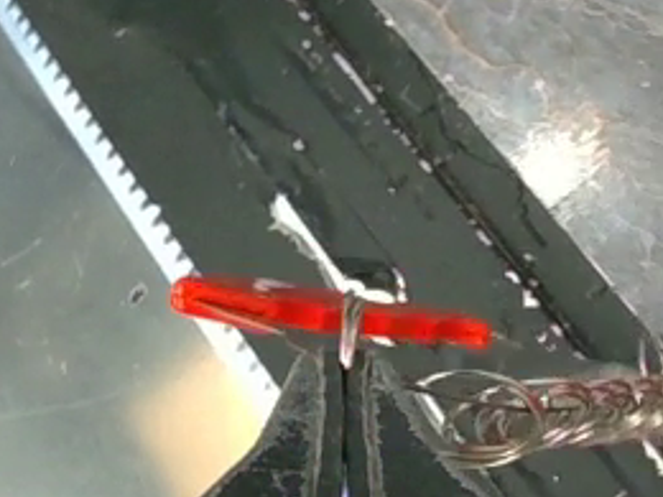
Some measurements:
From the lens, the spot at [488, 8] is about 47.8 centimetres away.
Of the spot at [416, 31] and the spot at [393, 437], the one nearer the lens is the spot at [393, 437].
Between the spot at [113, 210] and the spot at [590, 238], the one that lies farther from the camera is the spot at [113, 210].
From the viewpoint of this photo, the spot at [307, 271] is 48.9 centimetres away.
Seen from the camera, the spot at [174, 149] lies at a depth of 52.5 centimetres.
